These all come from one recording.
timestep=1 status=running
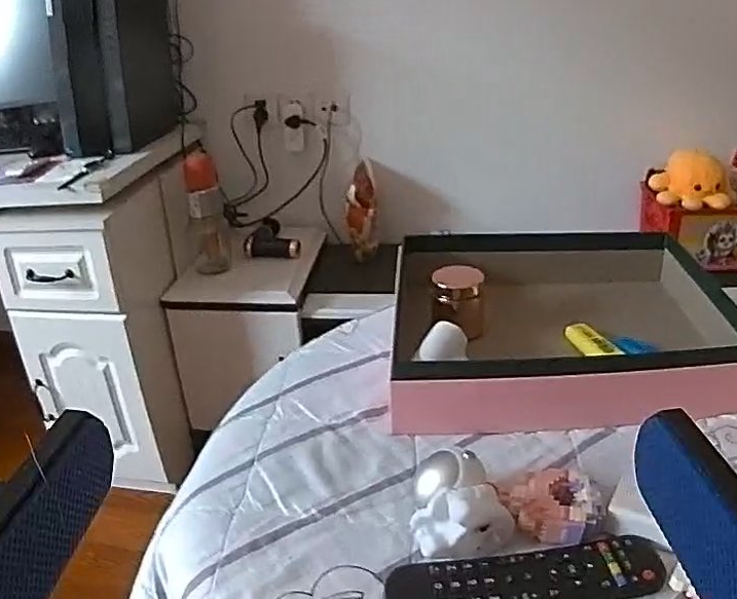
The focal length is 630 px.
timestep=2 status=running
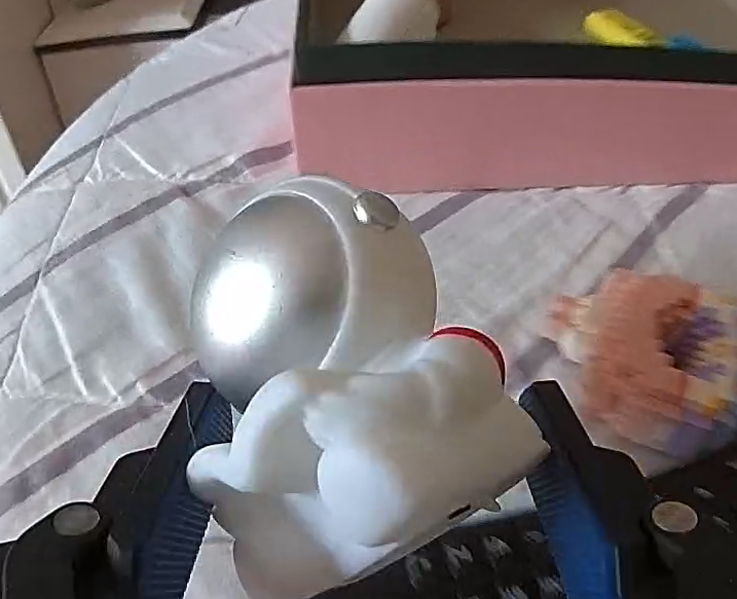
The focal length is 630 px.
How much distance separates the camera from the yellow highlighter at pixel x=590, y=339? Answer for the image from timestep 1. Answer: 49.2 centimeters
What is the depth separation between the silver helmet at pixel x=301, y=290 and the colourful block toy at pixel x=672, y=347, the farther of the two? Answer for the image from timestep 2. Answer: 5.9 centimeters
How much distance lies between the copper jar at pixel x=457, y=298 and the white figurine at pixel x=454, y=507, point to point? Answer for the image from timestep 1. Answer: 23.3 centimeters
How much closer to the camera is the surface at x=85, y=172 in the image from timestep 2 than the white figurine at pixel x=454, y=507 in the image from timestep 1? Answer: 8.2 centimeters
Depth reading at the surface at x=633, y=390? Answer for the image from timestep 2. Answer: 14.5 centimeters
